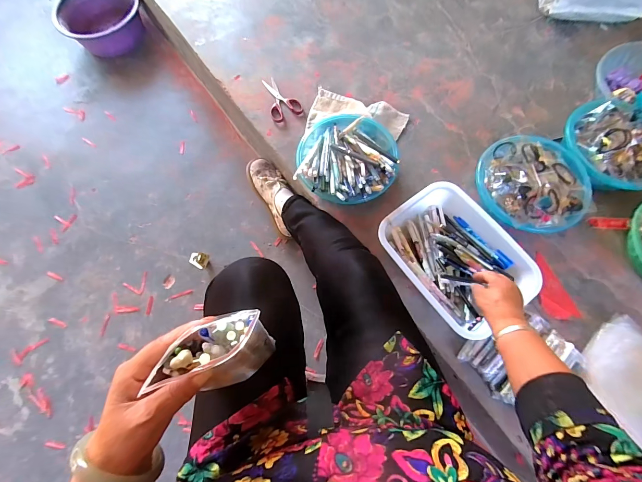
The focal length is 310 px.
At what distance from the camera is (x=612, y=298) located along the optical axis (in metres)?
0.648

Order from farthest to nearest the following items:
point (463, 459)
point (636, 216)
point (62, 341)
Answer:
point (62, 341), point (636, 216), point (463, 459)

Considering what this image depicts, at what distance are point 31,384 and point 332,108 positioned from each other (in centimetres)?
104.6

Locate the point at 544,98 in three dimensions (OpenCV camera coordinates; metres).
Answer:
(0.598, -0.382, 0.817)

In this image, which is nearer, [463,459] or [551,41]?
[463,459]

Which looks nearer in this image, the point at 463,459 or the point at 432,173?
the point at 463,459

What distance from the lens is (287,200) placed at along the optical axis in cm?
79.3

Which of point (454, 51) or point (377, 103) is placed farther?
point (454, 51)

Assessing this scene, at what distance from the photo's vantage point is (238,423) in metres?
0.361

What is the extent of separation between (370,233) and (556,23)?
2.921ft

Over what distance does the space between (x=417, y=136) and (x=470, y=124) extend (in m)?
0.143

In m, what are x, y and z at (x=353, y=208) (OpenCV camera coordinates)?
(0.077, -0.077, 0.737)

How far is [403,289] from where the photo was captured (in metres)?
0.664

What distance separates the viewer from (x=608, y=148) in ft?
2.164

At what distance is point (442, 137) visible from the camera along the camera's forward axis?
2.574ft

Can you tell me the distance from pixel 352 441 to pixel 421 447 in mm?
56

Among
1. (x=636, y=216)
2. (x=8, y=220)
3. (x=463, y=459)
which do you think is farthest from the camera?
(x=8, y=220)

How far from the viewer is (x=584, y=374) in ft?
1.813

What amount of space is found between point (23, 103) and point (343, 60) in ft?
3.539

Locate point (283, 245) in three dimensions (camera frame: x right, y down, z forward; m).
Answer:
(-0.110, 0.014, 0.887)

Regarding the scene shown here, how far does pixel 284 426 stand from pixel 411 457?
0.169 m

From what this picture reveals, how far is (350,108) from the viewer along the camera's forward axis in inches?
31.14

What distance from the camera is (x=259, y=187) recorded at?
32.75 inches
